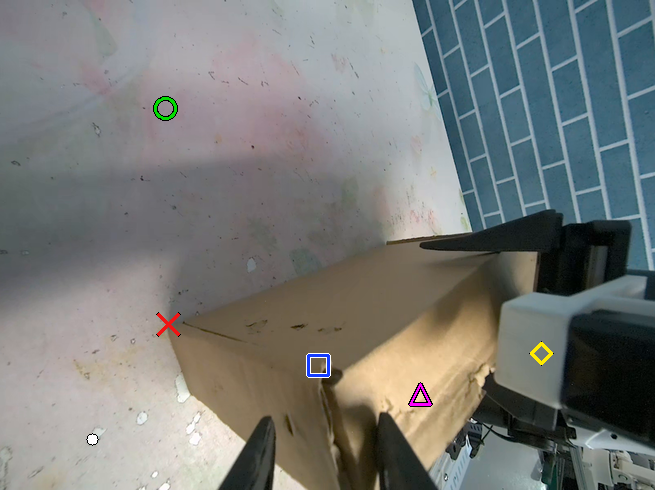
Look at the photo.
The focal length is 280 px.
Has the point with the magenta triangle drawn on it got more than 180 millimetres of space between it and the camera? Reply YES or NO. NO
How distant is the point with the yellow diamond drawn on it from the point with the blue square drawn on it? roughly 74 millimetres
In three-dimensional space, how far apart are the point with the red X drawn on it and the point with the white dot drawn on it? approx 73 millimetres
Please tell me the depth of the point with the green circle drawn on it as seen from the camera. Maybe 223 millimetres.
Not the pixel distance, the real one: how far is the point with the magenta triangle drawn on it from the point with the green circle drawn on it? About 255 millimetres apart.
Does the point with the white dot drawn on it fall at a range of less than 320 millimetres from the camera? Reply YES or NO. YES
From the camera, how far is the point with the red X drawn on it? I'd estimate 194 millimetres.
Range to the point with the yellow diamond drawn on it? It's 90 millimetres away.
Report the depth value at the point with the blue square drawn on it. The point with the blue square drawn on it sits about 88 millimetres away.
